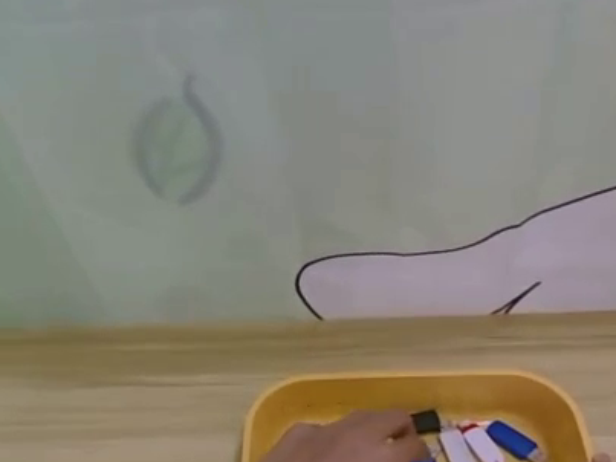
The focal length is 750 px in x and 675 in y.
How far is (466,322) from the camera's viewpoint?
676 millimetres

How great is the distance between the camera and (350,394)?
1.943 ft

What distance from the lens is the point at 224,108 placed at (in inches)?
19.71

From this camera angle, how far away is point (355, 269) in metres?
0.637

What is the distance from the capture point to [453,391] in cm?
60.0

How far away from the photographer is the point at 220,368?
644 mm
